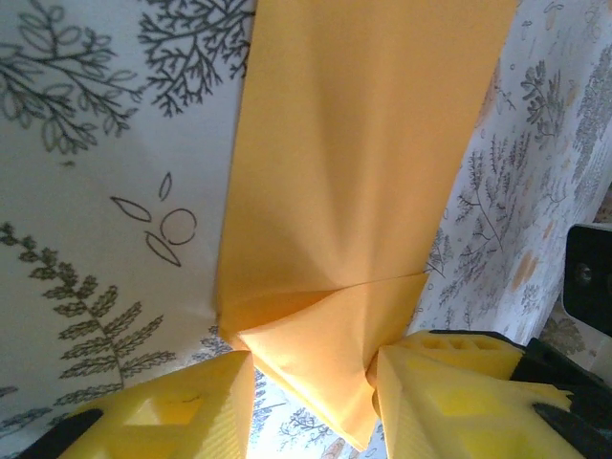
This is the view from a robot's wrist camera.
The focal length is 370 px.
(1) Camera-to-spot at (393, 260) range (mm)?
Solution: 133 millimetres.
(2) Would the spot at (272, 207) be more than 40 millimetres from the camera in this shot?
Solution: Yes.
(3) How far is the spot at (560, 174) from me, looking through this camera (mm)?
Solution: 290 millimetres.
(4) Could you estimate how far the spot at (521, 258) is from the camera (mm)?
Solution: 293 millimetres.
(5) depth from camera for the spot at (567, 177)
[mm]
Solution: 312 millimetres.
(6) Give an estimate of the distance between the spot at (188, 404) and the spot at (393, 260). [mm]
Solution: 85 millimetres.
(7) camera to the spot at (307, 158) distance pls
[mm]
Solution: 86 millimetres.
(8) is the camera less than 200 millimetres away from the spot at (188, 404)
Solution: Yes.
